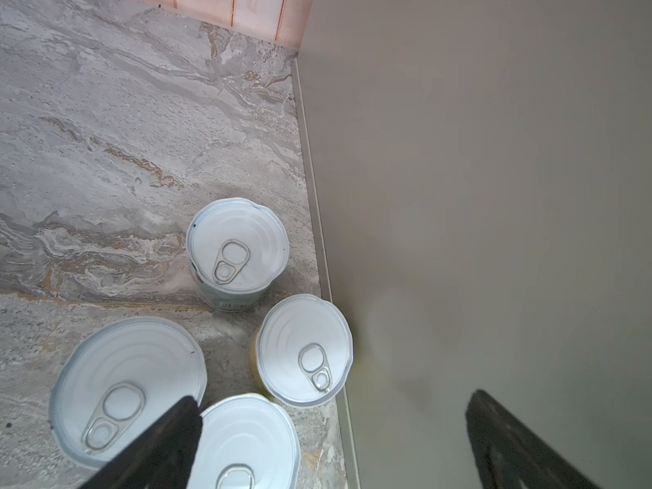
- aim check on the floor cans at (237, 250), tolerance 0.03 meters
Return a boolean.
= False
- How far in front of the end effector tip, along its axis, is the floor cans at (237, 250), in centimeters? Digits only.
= 12.7
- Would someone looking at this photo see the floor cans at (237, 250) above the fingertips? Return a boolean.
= True
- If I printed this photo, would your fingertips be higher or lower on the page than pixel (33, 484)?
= Higher
